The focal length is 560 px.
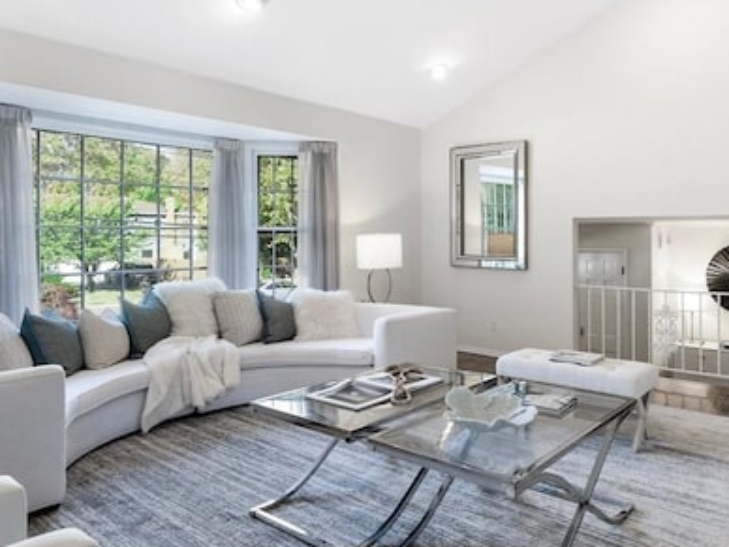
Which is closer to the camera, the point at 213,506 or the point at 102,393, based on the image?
the point at 213,506

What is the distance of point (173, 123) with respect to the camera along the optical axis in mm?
4611

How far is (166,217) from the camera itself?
5.02m

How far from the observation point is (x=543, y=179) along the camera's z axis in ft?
17.0

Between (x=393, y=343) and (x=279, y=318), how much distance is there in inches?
40.3

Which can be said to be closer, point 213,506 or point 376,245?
point 213,506

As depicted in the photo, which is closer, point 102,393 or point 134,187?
point 102,393

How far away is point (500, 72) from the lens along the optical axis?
5.29 meters

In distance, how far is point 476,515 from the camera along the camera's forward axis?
252 centimetres

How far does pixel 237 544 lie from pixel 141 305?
7.44 ft

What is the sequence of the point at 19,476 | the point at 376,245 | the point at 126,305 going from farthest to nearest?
the point at 376,245
the point at 126,305
the point at 19,476

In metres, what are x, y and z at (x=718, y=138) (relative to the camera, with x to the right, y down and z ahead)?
(2.82, -1.07, 4.10)

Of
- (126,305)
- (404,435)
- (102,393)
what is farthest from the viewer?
(126,305)

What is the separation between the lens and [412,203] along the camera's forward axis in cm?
611

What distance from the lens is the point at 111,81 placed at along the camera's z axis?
3945mm

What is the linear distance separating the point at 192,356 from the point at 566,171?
3.50 metres

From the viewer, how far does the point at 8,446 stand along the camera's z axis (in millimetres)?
2682

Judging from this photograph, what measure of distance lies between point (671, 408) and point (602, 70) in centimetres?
291

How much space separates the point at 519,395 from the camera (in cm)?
256

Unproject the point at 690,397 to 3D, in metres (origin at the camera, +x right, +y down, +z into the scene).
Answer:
(2.49, 0.95, 4.13)

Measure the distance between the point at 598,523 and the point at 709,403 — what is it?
221 cm

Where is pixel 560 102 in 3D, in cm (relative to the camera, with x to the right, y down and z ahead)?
(185, -161, 500)

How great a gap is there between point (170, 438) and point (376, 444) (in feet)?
6.28
